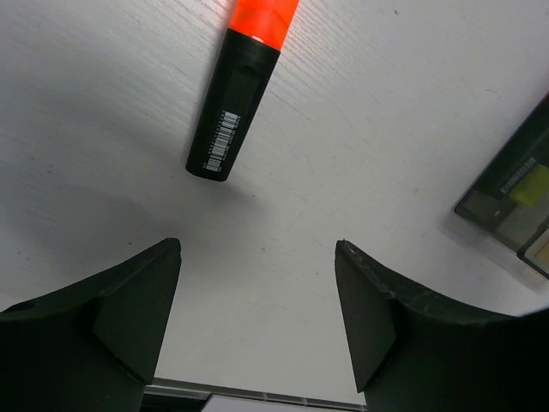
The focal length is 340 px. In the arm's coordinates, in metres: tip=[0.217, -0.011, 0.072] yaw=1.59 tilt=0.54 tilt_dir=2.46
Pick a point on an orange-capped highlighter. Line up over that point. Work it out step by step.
Orange-capped highlighter: pixel (236, 103)
Going straight down, the gripper lands at: (222, 192)
Error right in the image ≈ 0.007 m
Error up in the image ≈ 0.054 m
Image right, in the arm's axes = (cos(yaw), sin(yaw)) = (cos(1.59), sin(1.59)) = (-0.019, 1.000)
Image up, in the arm's axes = (-sin(yaw), cos(yaw)) = (-1.000, -0.019)
Move = error right * image right + error up * image up = 0.007 * (-0.019, 1.000) + 0.054 * (-1.000, -0.019) = (-0.054, 0.006) m
Target = tip + move = (0.217, -0.011) + (-0.054, 0.006) = (0.163, -0.005) m
Distance to move = sqrt((-0.054)^2 + 0.006^2) = 0.054 m
Already lined up (within 0.02 m)? 0.054 >= 0.02, so no
